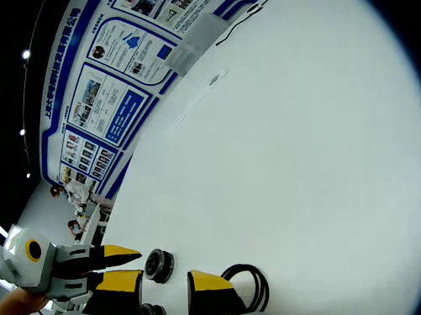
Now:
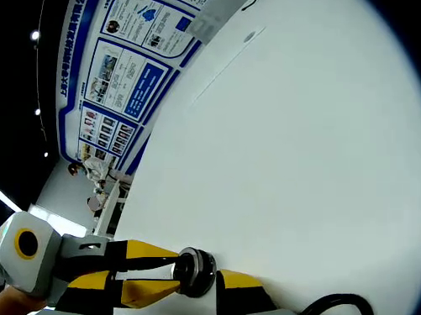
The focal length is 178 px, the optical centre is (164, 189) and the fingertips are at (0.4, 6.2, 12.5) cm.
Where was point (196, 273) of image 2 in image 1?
[160, 266]
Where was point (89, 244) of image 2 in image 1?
[77, 250]
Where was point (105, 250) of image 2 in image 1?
[89, 253]
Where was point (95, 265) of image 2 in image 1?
[83, 265]
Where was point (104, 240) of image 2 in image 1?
[88, 247]
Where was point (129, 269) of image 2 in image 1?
[107, 266]
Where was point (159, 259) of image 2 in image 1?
[126, 256]
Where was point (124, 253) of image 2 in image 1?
[103, 253]
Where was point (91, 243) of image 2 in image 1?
[78, 249]
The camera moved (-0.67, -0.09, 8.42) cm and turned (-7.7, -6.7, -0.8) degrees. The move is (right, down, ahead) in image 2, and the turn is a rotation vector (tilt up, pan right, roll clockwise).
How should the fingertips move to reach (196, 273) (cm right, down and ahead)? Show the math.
Match in image 1: (160, 266)
Lens distortion: large, but it has little effect on this depth
With the camera's turn undone = (160, 266) rotated by (7.7, 6.7, 0.8) degrees = (180, 239)
Shift in y = 239 - 273 = -34 px
Pixels from centre = 239 - 189 = 50 px
Depth = (focal length * move down - pixels from centre * move ahead) / shift = (178 * (-0.09) - 50 * 8.42) / (-34) = (-16.02 - 421) / (-34) = -437.02 / (-34) = 12.9 cm
Right of the camera ~ 2.5 cm
Down from the camera ~ 6.7 cm
From the fingertips = (right, down, depth) - fingertips = (2.5, 6.7, 12.9) - (0.4, 6.2, 12.5) = (2.1, 0.5, 0.4) cm
Would the fingertips close on that exact spot? maybe
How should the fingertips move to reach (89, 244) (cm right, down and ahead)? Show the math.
Match in image 1: (77, 250)
Lens distortion: too large to triangulate
Depth ~ 16.3 cm
Right of the camera ~ -7.6 cm
Down from the camera ~ 5.5 cm
From the fingertips = (right, down, depth) - fingertips = (-7.6, 5.5, 16.3) - (0.4, 6.2, 12.5) = (-8.0, -0.7, 3.8) cm
Would the fingertips close on that exact spot? no
